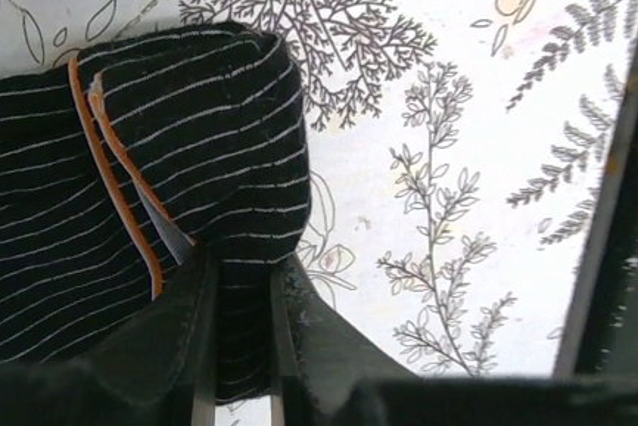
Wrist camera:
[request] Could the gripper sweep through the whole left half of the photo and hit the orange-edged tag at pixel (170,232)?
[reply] Yes
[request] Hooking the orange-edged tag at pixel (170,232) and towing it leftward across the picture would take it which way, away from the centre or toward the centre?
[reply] Away from the centre
